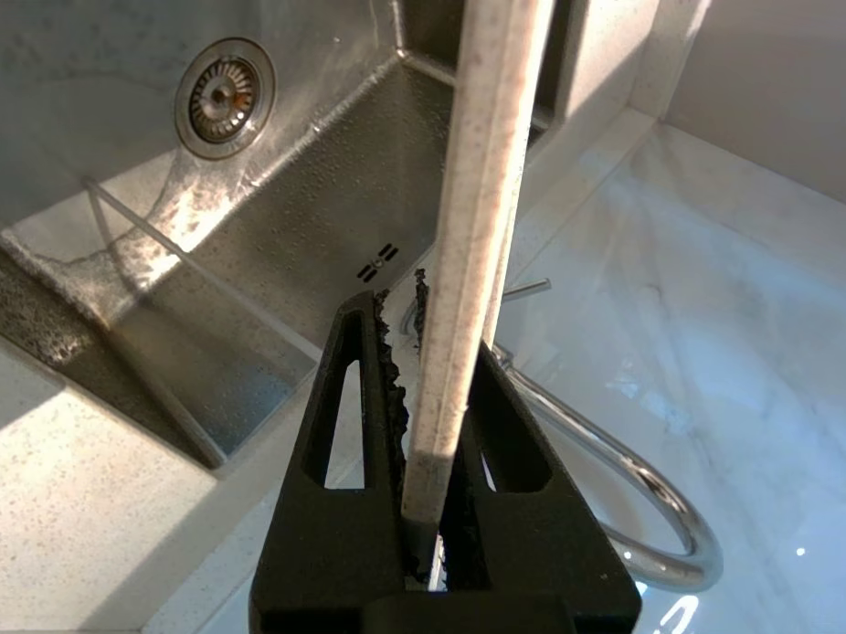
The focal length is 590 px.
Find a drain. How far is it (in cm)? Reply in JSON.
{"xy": [227, 83], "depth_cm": 54.1}
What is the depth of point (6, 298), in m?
0.354
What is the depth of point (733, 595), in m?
0.503
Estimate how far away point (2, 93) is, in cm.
40.3
